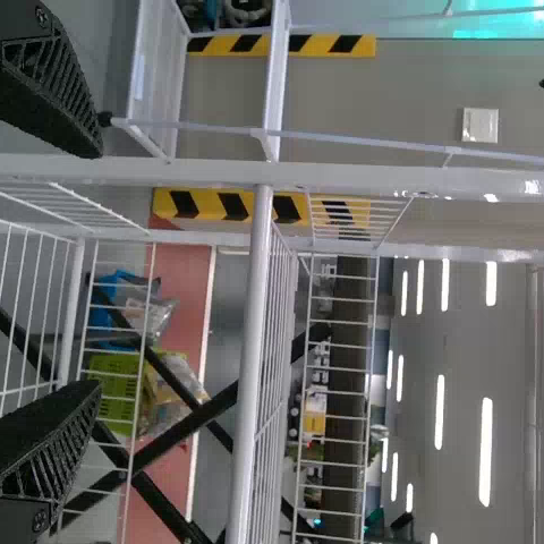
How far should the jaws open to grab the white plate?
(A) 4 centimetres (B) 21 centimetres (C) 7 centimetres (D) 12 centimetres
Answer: (D)
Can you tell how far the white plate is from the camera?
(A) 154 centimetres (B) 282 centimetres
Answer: (A)
